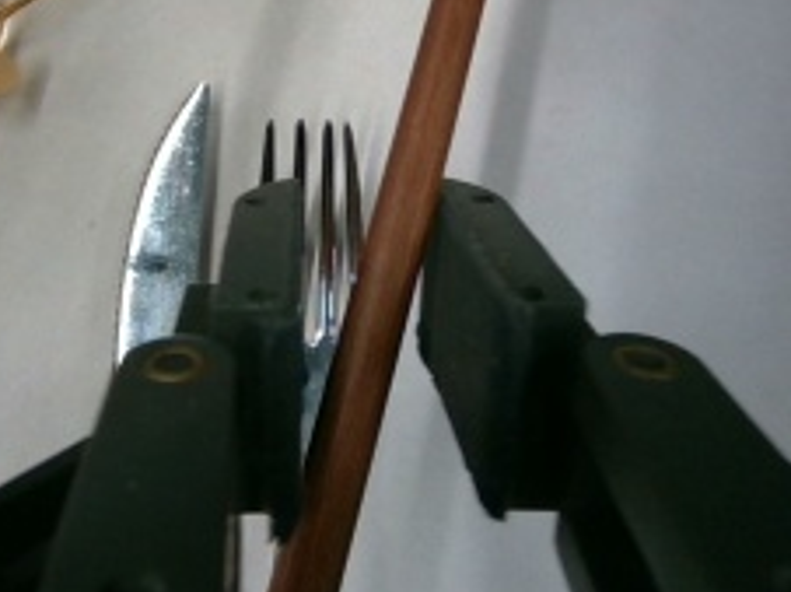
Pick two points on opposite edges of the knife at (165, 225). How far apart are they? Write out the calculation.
True size ≈ 1.6 cm
Opposite edges: (134, 221), (210, 232)
Apparent size = √((210 - 134)² + (232 - 221)²) = 77 px
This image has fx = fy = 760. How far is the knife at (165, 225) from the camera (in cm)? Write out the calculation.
Depth = focal length × true size / apparent size = 760 × 1.6 / 77 = 15.8 cm
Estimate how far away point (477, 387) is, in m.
0.077
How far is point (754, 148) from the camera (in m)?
0.150
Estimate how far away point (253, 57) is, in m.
0.159
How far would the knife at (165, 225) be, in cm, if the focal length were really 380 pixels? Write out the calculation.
Depth = focal length × true size / apparent size = 380 × 1.6 / 77 = 7.9 cm
